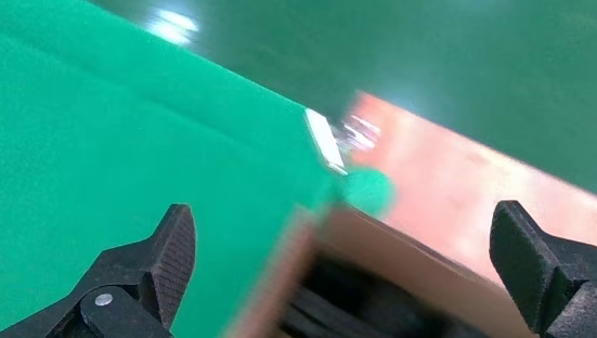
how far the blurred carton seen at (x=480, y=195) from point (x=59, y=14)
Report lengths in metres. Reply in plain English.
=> The distance from the blurred carton seen at (x=480, y=195) to point (x=59, y=14) is 0.534m.
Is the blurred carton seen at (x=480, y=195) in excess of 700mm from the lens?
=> No.
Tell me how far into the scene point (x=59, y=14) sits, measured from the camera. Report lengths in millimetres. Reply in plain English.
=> Point (x=59, y=14) has a depth from the camera of 582mm.
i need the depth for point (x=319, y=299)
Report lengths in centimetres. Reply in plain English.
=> The range from the camera to point (x=319, y=299) is 48.5cm.
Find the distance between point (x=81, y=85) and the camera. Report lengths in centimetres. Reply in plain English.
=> Point (x=81, y=85) is at a depth of 55.8cm.
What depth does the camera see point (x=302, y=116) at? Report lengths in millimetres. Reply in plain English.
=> Point (x=302, y=116) lies at roughly 538mm from the camera.
